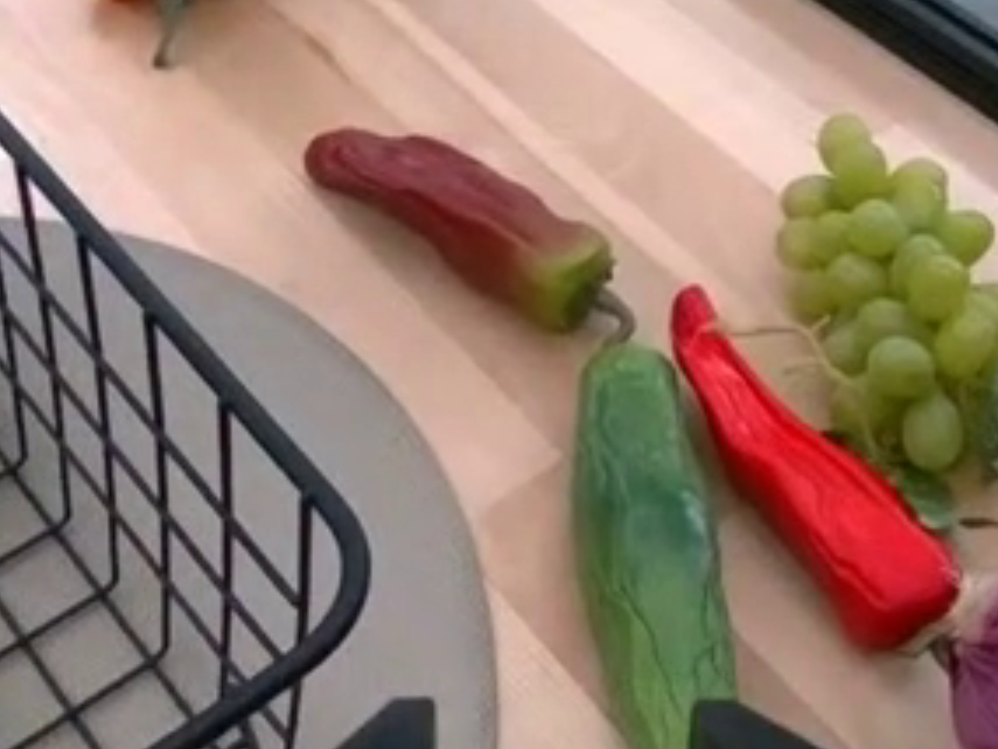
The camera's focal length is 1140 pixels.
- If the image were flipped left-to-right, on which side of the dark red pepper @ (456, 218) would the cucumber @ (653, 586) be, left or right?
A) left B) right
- A) left
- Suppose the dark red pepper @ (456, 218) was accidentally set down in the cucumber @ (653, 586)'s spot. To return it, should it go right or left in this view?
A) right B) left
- B) left
